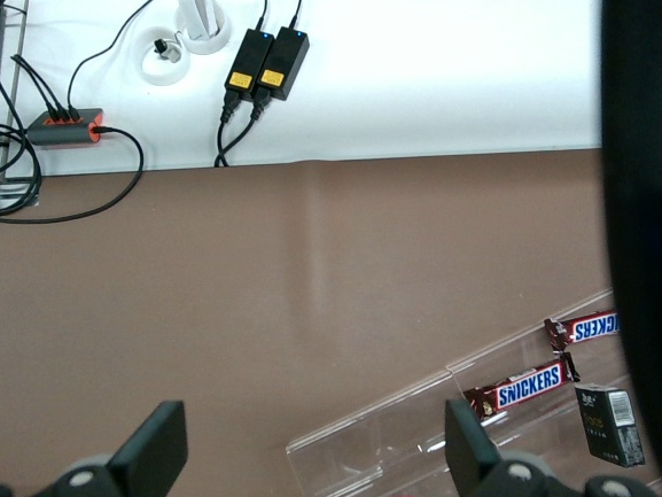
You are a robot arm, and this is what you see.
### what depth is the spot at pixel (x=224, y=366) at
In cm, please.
58.2 cm

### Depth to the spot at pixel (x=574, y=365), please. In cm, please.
53.7 cm

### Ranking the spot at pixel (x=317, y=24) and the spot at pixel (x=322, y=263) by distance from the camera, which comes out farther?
the spot at pixel (x=317, y=24)

